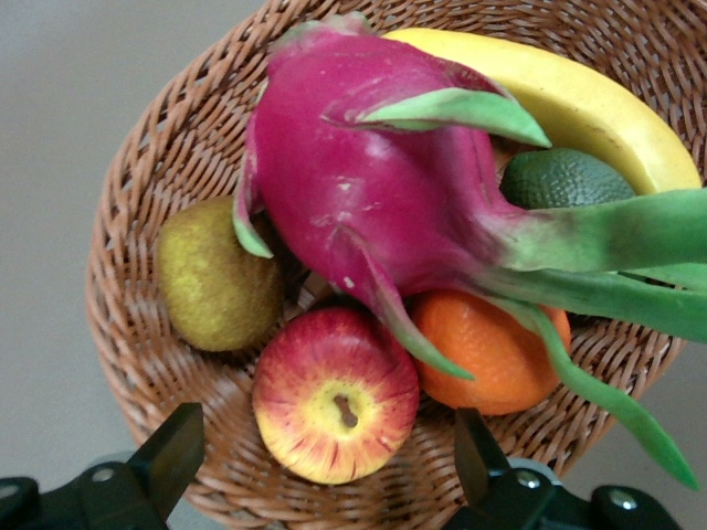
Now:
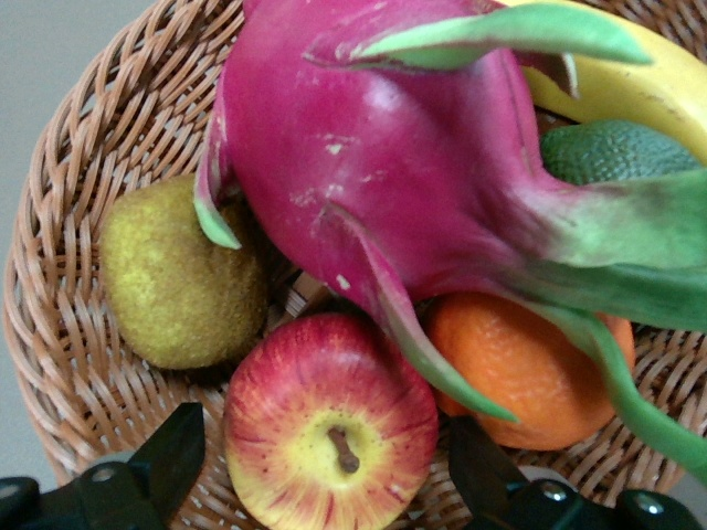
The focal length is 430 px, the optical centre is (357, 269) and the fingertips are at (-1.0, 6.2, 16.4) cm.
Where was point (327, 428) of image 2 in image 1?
[333, 394]
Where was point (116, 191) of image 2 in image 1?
[165, 210]
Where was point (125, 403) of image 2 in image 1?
[176, 377]
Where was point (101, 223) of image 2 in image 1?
[153, 236]
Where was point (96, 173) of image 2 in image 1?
[150, 197]
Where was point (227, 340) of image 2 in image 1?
[254, 328]
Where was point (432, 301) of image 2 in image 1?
[416, 296]
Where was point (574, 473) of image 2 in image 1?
[528, 429]
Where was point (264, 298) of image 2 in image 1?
[282, 295]
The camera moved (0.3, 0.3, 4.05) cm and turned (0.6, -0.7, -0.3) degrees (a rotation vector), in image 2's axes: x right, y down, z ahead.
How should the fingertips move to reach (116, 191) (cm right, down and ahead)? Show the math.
In image 1: (165, 210)
Lens distortion: small
Without the rotation = (165, 210) rotated by (-0.6, 0.7, 0.3) degrees = (172, 214)
Parallax in x = 172 - 116 = 56 px
Pixels from centre = 172 - 357 = -185 px
Depth = (focal length * move right - pixels from centre * move ahead) / parallax = (430 * 0.3 - (-185) * 4.05) / 56 = (129 - (-749.25)) / 56 = 878.25 / 56 = 15.7 cm
Right of the camera = (x - centre x) * depth / focal length = (116 - 357) * 15.7 / 430 = -8.8 cm
Down from the camera = (y - centre y) * depth / focal length = (191 - 269) * 15.7 / 430 = -2.8 cm
From the fingertips = (right, down, depth) - fingertips = (-8.8, -2.8, 15.7) - (-1.0, 6.2, 16.4) = (-7.8, -9.0, -0.7) cm
Would closing now pinch that exact spot? no
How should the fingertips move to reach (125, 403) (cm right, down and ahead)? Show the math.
In image 1: (176, 377)
Lens distortion: small
Without the rotation = (176, 377) rotated by (-0.6, 0.7, 0.3) degrees = (181, 380)
Parallax in x = 181 - 125 = 56 px
Pixels from centre = 181 - 357 = -176 px
Depth = (focal length * move right - pixels from centre * move ahead) / parallax = (430 * 0.3 - (-176) * 4.05) / 56 = (129 - (-712.8)) / 56 = 841.8 / 56 = 15.0 cm
Right of the camera = (x - centre x) * depth / focal length = (125 - 357) * 15.0 / 430 = -8.1 cm
Down from the camera = (y - centre y) * depth / focal length = (403 - 269) * 15.0 / 430 = 4.7 cm
From the fingertips = (right, down, depth) - fingertips = (-8.1, 4.7, 15.0) - (-1.0, 6.2, 16.4) = (-7.1, -1.5, -1.4) cm
Would closing now pinch that exact spot? no
